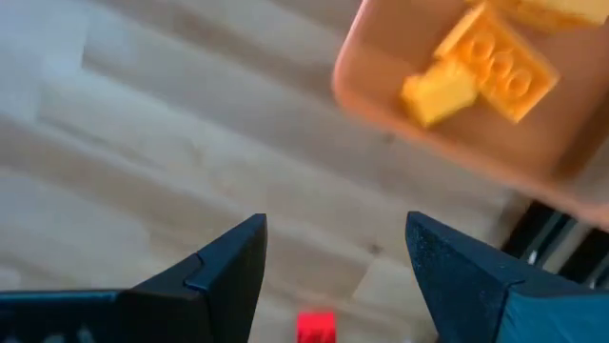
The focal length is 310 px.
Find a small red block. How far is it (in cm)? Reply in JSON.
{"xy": [316, 323], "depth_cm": 26.3}
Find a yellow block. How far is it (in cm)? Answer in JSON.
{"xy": [517, 76], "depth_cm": 18.4}
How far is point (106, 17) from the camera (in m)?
0.197
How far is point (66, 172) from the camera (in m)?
0.226
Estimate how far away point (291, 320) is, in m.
0.266
